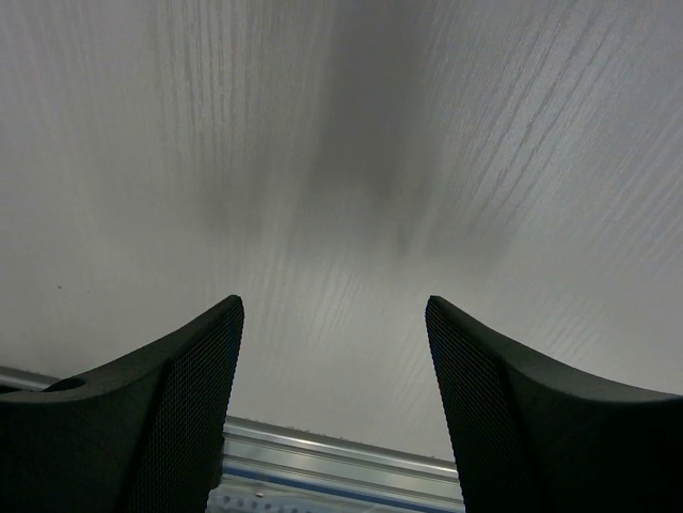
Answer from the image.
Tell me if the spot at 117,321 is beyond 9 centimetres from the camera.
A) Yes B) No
A
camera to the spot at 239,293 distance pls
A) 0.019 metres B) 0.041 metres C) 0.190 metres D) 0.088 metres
C
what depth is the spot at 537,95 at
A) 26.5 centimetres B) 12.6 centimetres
B
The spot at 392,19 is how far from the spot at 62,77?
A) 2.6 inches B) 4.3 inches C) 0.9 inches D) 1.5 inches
B
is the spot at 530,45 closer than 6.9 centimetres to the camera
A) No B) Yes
A
